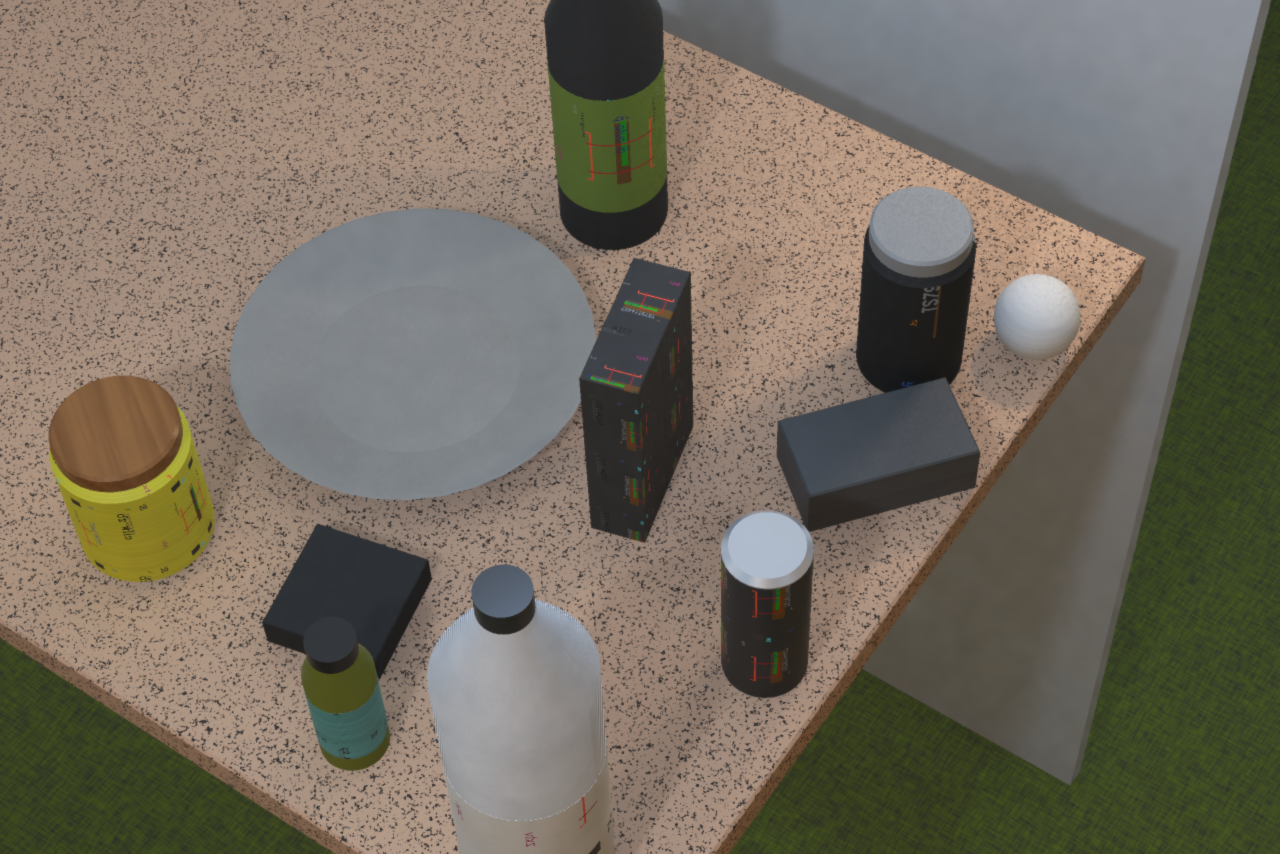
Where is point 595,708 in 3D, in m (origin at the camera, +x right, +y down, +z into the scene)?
(-0.022, 0.142, 1.255)

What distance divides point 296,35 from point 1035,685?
38.92 inches

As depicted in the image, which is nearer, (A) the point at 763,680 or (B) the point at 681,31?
(A) the point at 763,680

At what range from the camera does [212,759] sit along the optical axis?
149.8cm

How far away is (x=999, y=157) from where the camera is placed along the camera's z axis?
1.860 m

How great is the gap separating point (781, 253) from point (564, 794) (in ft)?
1.788

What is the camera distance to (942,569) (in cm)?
233.0

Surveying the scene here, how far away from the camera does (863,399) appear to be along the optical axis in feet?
5.203

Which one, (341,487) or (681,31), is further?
(681,31)

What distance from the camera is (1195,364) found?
2780mm

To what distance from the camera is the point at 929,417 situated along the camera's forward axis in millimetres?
1576

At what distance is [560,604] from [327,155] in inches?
16.39

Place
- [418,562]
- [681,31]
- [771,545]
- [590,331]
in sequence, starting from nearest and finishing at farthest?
[771,545]
[418,562]
[590,331]
[681,31]

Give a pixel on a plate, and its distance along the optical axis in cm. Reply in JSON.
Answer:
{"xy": [411, 354], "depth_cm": 166.5}

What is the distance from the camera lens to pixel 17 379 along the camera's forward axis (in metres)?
1.667

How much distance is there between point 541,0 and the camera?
186.1 cm

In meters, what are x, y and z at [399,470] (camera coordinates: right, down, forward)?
(-0.155, 0.028, 1.602)

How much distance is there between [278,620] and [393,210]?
35.3 cm
